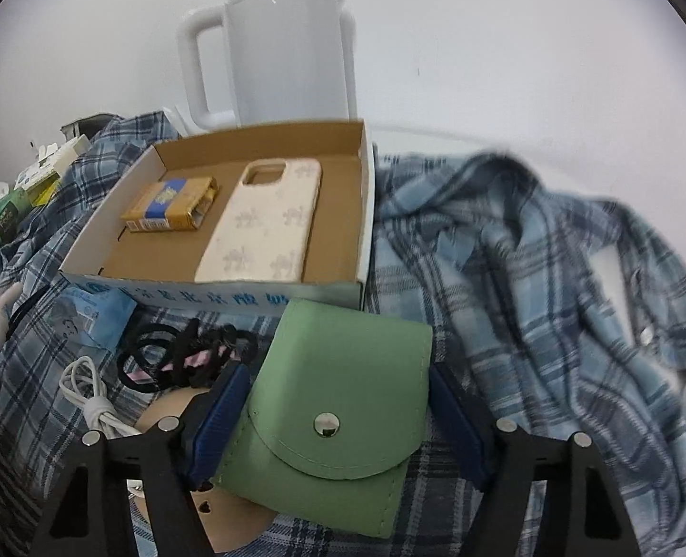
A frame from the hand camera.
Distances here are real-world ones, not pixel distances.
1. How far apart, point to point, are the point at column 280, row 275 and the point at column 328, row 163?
About 0.140 metres
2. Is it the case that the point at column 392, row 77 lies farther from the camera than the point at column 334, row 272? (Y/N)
Y
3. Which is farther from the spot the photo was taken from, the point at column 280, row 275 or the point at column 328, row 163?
The point at column 328, row 163
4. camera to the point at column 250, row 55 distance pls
About 0.235 metres
